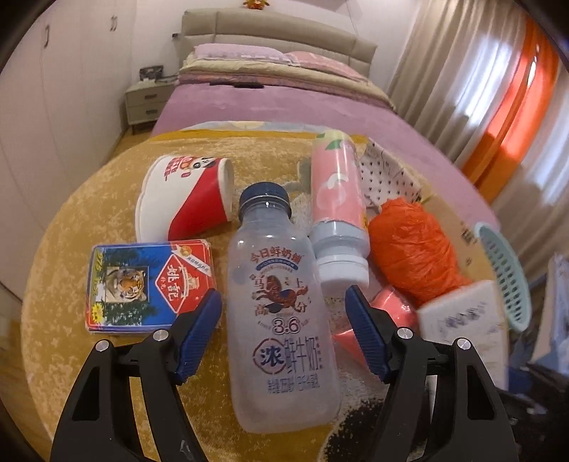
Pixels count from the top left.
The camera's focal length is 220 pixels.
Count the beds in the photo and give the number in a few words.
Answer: One bed.
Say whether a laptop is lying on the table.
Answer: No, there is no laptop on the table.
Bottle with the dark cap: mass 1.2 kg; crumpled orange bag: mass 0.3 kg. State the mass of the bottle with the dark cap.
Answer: The bottle with the dark cap has a mass of 1.2 kg.
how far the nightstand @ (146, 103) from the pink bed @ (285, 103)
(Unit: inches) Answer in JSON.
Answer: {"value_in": 52.1}
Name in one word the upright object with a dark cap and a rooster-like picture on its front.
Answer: Bottle
